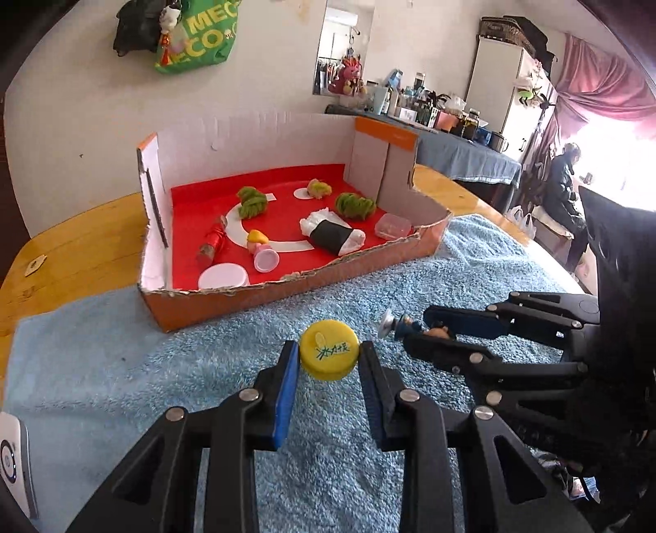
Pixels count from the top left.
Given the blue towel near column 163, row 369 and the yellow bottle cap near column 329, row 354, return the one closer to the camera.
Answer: The yellow bottle cap.
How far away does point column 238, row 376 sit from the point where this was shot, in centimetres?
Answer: About 14.5 cm.
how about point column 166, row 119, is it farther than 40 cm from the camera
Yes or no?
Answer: Yes.
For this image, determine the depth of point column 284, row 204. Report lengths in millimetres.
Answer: About 302 mm.
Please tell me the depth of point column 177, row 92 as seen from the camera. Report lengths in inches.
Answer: About 28.3 in.
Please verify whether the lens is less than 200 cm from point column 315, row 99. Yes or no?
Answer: Yes.
